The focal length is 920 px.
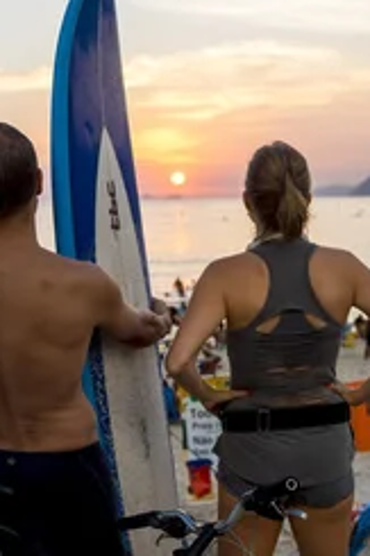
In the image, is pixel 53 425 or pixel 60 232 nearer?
pixel 53 425

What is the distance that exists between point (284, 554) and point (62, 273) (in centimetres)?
560

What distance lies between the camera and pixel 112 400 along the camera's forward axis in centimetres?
329

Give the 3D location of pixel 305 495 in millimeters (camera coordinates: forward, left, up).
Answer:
(2911, -391, -707)

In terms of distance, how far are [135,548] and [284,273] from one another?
4.14 feet

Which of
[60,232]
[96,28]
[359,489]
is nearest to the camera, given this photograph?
[60,232]

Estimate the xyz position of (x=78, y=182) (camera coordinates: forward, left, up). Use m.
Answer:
(3.41, 0.38, 0.33)

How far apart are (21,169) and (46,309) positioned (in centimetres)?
38

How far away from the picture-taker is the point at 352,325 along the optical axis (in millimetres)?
29780

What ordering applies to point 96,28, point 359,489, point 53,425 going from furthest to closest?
point 359,489, point 96,28, point 53,425

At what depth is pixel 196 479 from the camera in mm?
9724

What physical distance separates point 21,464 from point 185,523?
53cm

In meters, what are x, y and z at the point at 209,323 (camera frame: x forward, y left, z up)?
(2.92, -0.08, -0.15)

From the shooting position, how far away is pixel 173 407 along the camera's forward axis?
12.8 meters

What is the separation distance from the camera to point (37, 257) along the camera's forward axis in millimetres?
2529

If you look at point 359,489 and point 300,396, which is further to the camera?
point 359,489

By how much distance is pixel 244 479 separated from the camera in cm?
295

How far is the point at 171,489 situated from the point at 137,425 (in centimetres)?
41

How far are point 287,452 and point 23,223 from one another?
1.08 metres

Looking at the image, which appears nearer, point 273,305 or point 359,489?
point 273,305

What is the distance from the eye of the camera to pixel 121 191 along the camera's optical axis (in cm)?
396

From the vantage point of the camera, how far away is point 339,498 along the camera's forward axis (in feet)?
9.61

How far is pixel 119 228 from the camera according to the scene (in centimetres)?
382
